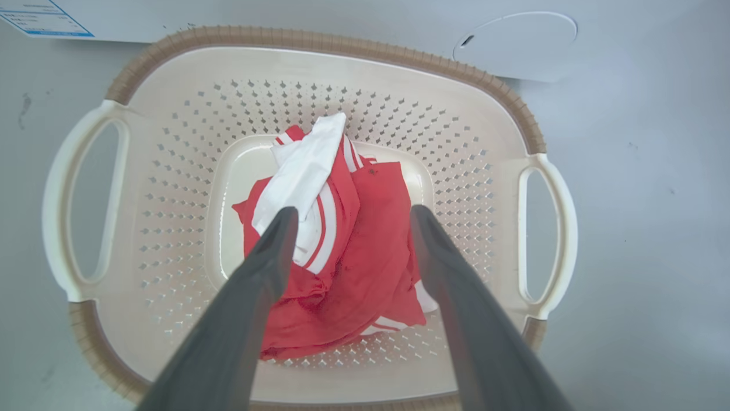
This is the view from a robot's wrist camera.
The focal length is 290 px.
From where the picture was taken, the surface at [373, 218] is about 25.2 centimeters away.
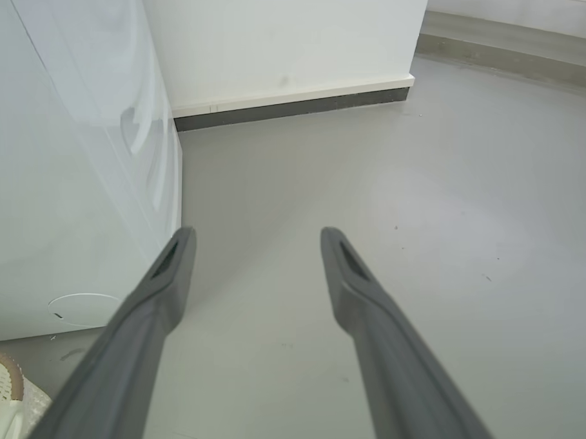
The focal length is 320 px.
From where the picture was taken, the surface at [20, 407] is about 28.7 centimeters away.
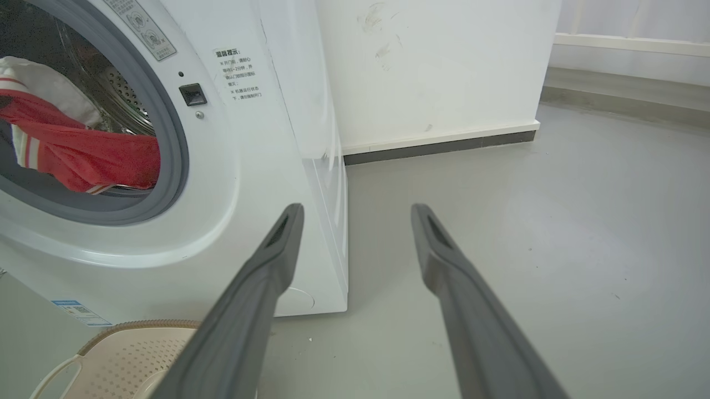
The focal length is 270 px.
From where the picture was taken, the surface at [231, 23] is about 23.5 centimeters away.
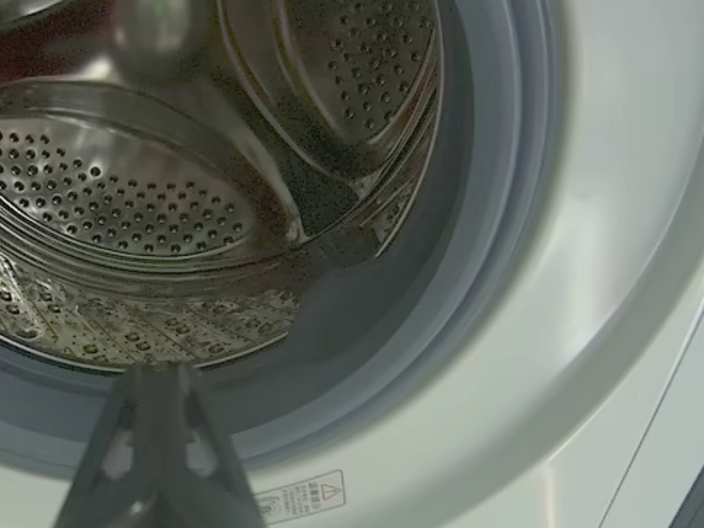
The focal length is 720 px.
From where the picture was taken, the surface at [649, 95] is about 31.3 centimeters away.
